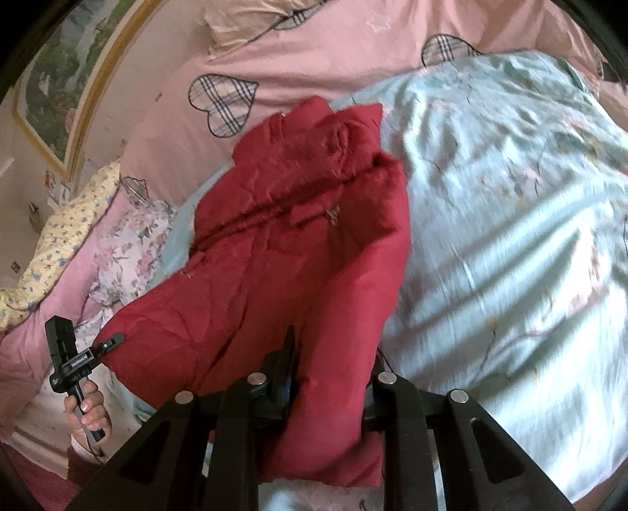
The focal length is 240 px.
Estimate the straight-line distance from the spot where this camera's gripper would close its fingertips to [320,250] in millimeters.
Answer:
149

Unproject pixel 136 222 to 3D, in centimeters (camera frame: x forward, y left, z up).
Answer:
(71.5, 68.7, 17.8)

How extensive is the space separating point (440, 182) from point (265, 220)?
0.265 metres

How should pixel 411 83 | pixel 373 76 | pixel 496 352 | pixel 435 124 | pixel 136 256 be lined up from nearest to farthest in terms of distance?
pixel 496 352
pixel 435 124
pixel 411 83
pixel 373 76
pixel 136 256

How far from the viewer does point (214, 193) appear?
45.5cm

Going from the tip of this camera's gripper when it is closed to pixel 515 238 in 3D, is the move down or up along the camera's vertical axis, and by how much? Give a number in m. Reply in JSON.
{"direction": "up", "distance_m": 0.062}

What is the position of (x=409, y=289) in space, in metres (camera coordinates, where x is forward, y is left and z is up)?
(0.199, -0.079, -0.018)

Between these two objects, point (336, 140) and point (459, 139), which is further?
point (336, 140)

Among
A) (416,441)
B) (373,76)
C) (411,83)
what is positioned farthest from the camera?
(373,76)

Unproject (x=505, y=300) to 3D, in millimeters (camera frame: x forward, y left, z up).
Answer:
(136, -135, -23)

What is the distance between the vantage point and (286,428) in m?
0.066

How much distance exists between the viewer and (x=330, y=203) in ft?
0.984

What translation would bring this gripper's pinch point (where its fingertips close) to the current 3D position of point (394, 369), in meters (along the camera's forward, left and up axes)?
(0.041, -0.058, -0.041)

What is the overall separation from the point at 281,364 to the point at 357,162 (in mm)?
284

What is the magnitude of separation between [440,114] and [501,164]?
6.81 inches

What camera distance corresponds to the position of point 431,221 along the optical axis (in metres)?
0.229

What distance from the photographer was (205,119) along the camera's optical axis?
0.520 metres

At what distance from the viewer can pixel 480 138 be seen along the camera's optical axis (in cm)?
23.8

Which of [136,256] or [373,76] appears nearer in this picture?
[373,76]

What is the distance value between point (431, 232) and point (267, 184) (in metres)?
0.264

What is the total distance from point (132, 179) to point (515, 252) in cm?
109.0

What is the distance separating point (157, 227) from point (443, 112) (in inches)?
36.84

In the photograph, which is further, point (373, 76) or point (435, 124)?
point (373, 76)

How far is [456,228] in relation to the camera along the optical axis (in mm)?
205

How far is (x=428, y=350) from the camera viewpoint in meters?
0.158

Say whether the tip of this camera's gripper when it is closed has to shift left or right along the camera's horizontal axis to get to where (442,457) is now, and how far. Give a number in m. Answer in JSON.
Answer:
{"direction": "right", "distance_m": 0.040}

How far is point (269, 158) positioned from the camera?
383mm
